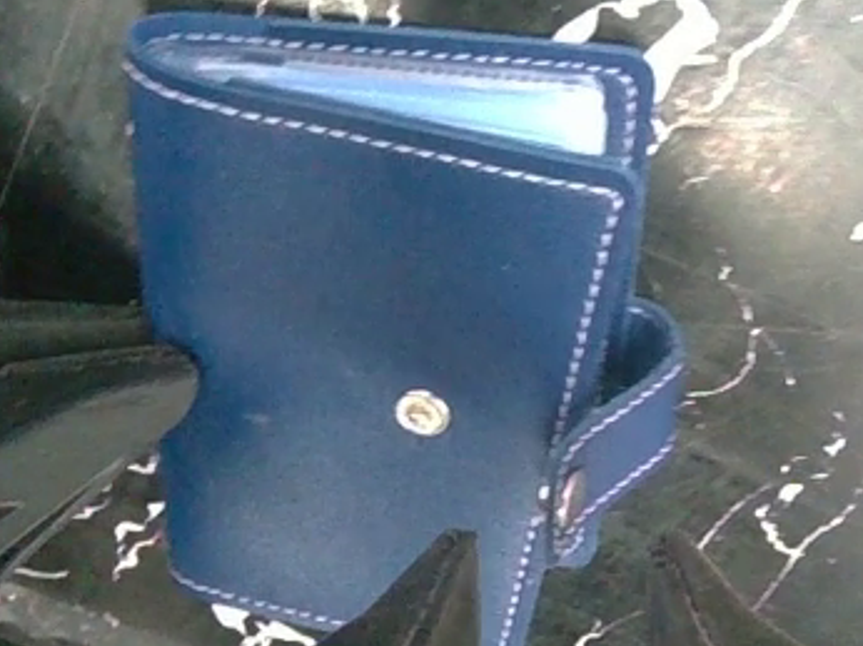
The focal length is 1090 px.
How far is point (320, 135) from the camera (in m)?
0.150
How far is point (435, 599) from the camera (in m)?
0.114
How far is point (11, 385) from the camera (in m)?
0.155
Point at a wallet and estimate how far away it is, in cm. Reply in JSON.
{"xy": [390, 173], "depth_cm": 15.3}
